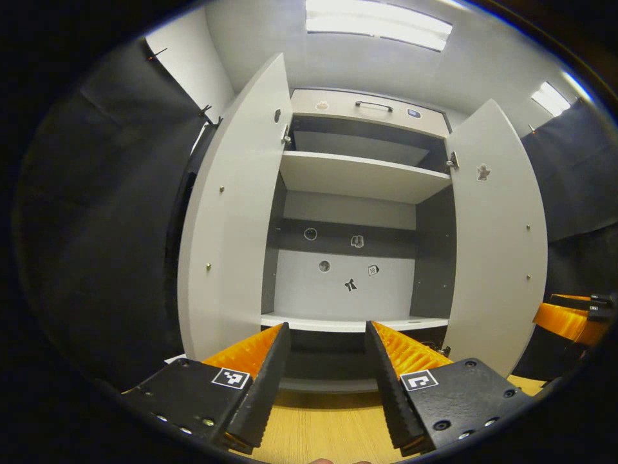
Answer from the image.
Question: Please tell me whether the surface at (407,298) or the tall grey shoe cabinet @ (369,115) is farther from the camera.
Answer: the surface at (407,298)

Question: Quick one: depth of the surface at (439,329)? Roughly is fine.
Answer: 39 centimeters

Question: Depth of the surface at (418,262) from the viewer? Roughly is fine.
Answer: 62 centimeters

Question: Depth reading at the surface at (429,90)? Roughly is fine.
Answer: 116 centimeters

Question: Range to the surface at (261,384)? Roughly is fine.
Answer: 7 centimeters

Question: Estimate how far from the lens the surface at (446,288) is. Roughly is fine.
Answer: 42 centimeters

